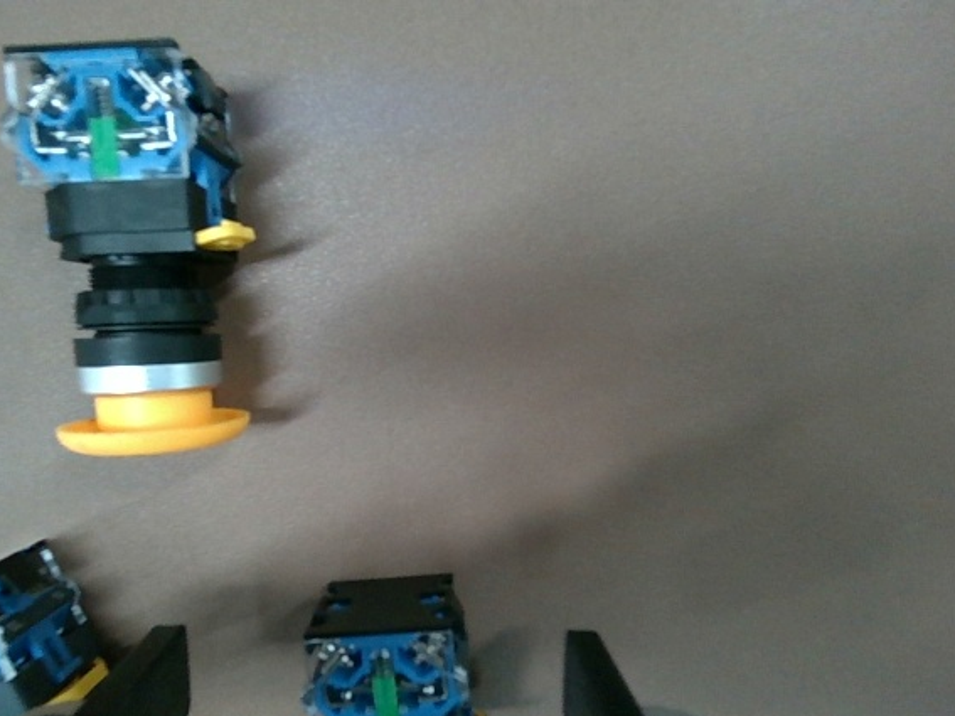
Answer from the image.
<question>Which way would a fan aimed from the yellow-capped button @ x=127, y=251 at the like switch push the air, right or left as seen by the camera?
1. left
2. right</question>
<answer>2</answer>
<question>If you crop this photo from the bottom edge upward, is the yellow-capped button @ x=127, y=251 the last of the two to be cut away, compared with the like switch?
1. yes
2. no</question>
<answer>1</answer>
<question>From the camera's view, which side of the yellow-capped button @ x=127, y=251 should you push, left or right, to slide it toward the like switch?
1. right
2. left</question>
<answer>2</answer>
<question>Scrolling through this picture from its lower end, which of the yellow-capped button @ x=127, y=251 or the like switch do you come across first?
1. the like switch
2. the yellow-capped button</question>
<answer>1</answer>
